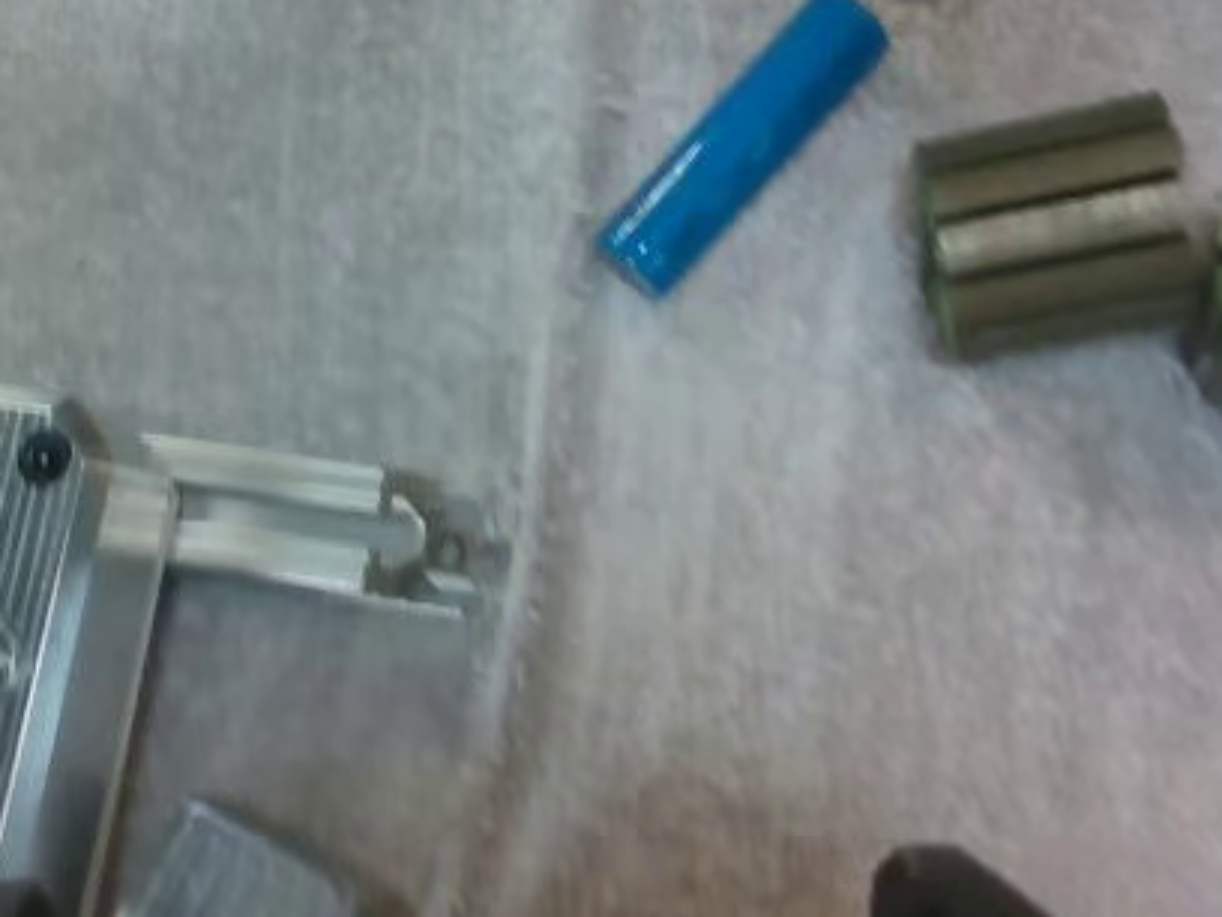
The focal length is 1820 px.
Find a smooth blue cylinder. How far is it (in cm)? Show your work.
Pixel: (834, 43)
Edge pixels: (623, 273), (865, 7)
Size in the image = √((865 − 623)² + (273 − 7)²) = 360 px
Physical size ≈ 6.6 cm
Depth = focal length × physical size / size in the image = 1820 × 6.6 / 360 = 33.4 cm
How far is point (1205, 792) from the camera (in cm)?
31.3
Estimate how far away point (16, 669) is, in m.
0.315
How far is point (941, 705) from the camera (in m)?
0.327
